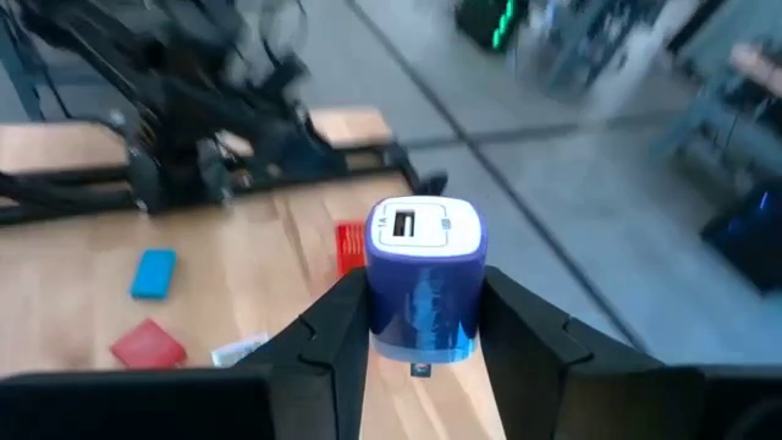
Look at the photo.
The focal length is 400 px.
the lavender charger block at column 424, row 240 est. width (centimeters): 2.7
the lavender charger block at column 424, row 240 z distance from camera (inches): 3.6
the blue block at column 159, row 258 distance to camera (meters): 0.487
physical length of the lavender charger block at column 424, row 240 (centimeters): 4.2
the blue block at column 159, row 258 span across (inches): 1.6
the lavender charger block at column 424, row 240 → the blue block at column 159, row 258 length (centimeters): 49.4
